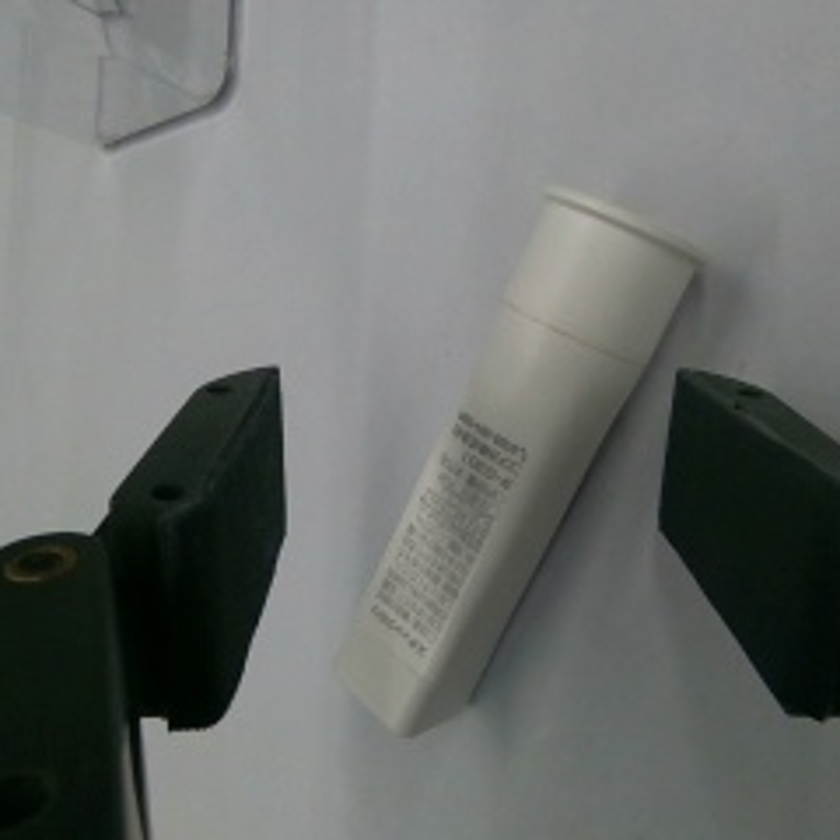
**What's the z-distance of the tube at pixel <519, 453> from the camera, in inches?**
Its depth is about 4.6 inches.

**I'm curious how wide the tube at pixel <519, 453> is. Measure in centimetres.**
Close to 2.3 centimetres.

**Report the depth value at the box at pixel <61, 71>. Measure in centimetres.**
Roughly 17.5 centimetres from the viewpoint.

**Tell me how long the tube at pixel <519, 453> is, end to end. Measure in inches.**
Looks like 3.5 inches.

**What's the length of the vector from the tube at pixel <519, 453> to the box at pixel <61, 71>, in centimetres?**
Estimated: 14.4 centimetres.

